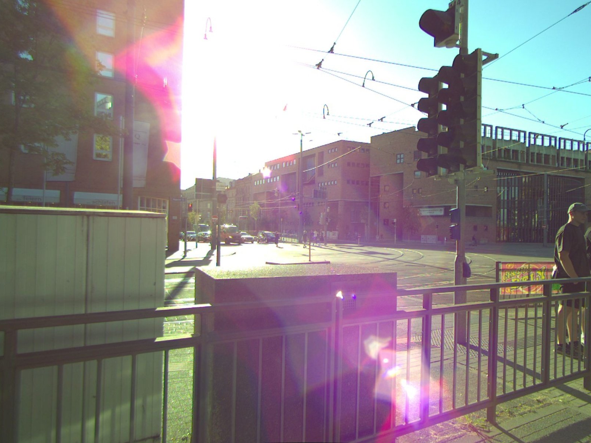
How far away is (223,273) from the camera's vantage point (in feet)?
40.9

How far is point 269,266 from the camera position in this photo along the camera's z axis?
14397mm

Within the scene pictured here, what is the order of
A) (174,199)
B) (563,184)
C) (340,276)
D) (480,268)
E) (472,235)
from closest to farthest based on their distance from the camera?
(340,276), (480,268), (174,199), (472,235), (563,184)

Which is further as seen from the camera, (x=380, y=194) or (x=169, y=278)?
(x=380, y=194)

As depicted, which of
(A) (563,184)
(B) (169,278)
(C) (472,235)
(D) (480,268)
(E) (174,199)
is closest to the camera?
(B) (169,278)

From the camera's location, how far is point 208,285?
978cm

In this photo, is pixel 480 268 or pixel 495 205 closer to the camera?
pixel 480 268

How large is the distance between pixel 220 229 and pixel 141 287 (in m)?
38.3

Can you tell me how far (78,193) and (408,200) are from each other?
57003 mm

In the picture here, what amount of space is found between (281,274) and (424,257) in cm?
1218

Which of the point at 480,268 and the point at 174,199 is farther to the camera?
the point at 174,199

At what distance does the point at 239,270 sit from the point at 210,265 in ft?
5.65

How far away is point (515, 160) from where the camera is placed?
6495 cm

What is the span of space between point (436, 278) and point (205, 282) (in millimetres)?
7264

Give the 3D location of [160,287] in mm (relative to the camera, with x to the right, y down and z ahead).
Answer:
(-3536, 1658, 9647)

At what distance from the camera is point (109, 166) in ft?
84.2

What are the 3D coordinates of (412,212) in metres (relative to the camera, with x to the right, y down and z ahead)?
(19.97, -1.45, 61.14)

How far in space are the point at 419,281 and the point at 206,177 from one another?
25.1 meters

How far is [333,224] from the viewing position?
76.9m

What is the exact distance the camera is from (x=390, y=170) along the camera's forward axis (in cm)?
7229

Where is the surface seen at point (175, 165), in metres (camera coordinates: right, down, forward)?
(-8.95, -4.00, 27.59)

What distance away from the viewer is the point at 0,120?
1120cm

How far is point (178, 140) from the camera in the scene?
90.9 ft
